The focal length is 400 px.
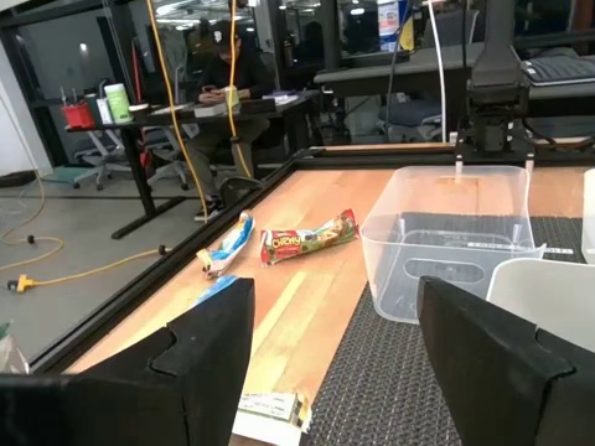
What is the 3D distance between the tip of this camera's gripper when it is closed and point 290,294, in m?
0.31

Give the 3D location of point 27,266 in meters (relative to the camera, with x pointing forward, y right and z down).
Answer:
(2.914, -1.971, 0.322)

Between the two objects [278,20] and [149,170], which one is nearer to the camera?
[278,20]

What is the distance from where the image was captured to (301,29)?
3.12 meters

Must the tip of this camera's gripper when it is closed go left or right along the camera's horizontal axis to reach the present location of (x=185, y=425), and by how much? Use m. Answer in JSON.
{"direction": "left", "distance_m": 0.028}

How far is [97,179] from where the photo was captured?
4.60 metres

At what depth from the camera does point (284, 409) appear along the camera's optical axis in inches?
10.11

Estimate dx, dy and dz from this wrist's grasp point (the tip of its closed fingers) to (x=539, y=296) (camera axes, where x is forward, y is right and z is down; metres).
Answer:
(0.157, 0.152, 0.030)

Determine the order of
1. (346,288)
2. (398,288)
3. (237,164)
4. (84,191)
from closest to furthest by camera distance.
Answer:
(398,288), (346,288), (237,164), (84,191)

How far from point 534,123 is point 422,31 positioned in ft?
1.85

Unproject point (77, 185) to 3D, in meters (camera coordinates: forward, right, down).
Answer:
(4.746, -2.610, -0.448)

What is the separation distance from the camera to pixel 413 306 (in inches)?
13.21

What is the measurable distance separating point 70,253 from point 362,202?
10.054 ft

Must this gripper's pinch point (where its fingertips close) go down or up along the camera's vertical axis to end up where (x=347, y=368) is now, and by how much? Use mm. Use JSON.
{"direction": "down", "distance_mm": 93}

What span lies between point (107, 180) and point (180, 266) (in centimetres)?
480.3

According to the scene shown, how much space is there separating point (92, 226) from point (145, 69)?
1416 mm

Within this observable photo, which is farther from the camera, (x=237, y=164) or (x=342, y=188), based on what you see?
(x=237, y=164)

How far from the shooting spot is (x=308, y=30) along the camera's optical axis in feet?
10.21

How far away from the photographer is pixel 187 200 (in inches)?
142.90

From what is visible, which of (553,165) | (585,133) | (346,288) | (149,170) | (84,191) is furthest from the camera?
(84,191)

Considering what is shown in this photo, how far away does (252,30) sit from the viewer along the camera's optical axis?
3058 millimetres

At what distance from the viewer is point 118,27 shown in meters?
3.19

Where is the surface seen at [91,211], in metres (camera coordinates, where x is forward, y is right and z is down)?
(3.863, -1.992, -0.113)

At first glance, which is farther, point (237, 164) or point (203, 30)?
point (203, 30)

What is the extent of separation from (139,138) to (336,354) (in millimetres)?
3104

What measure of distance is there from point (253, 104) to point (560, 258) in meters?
2.02

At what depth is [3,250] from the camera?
3270mm
